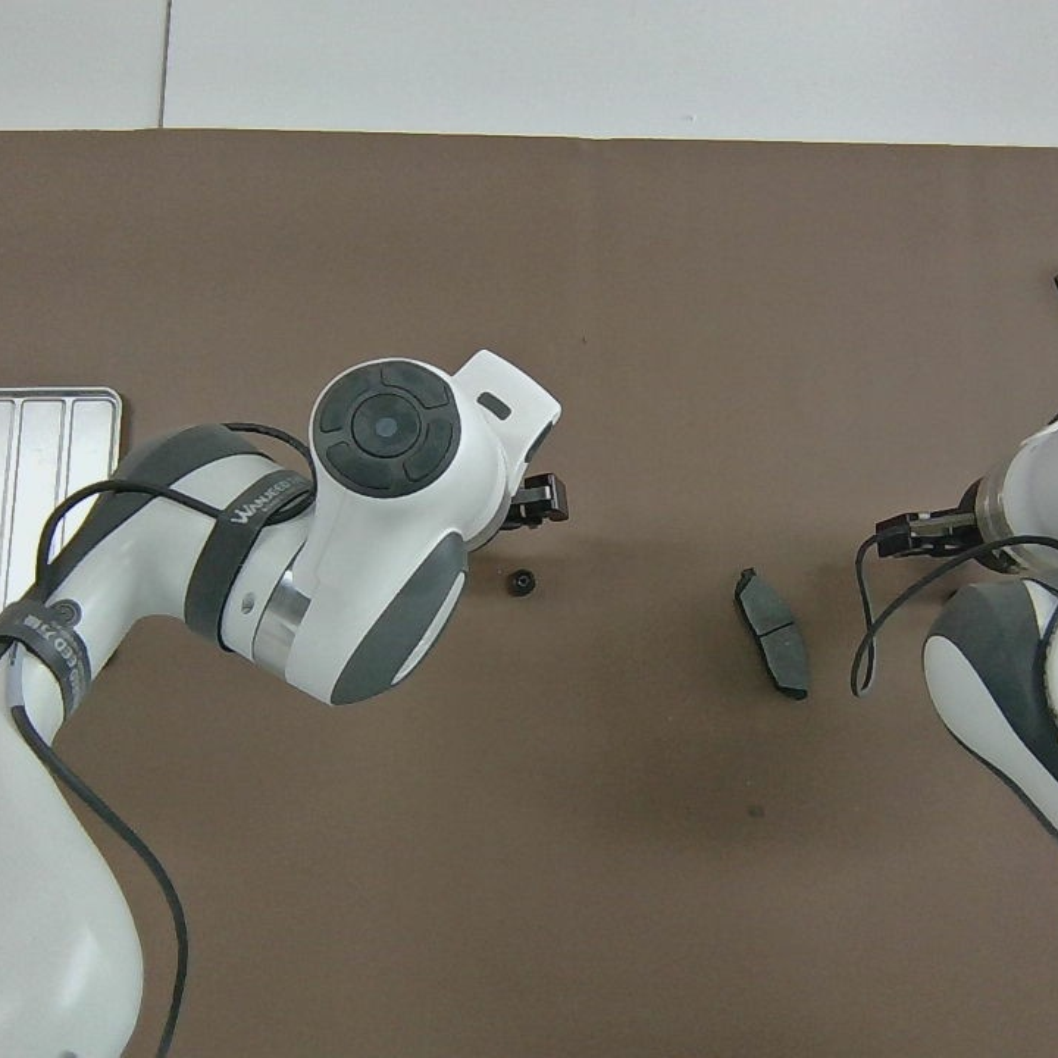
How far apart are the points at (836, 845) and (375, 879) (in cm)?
38.9
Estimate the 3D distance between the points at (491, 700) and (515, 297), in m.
0.357
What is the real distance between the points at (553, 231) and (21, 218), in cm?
48.8
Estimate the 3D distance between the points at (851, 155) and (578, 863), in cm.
68.2
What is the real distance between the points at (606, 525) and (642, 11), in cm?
49.8
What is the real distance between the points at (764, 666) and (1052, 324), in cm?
40.5
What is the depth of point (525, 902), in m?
0.841
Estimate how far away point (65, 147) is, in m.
0.928
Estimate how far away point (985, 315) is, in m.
0.903
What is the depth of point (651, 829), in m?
0.849
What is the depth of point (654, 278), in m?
0.910
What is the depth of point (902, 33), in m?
0.959
